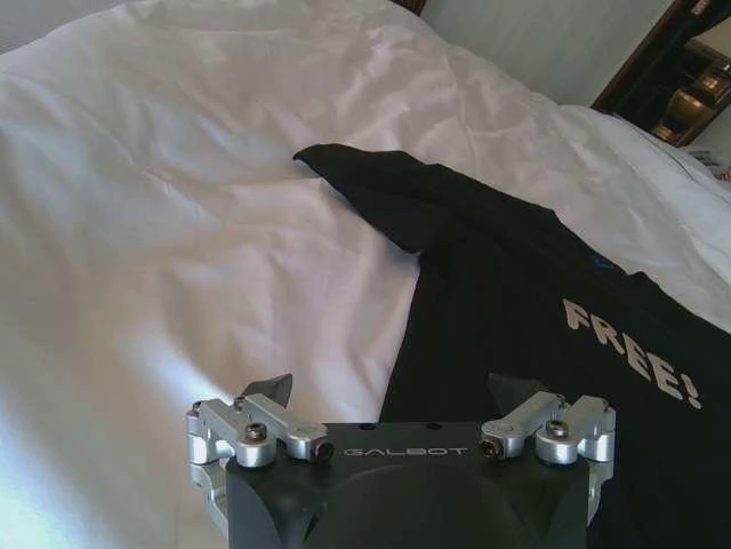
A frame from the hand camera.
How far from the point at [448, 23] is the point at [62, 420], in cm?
356.6
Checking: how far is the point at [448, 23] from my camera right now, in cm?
314.4
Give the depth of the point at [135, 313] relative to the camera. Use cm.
24.1
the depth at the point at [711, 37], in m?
2.051
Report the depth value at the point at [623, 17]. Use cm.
307.1
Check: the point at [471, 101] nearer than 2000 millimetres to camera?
Yes.
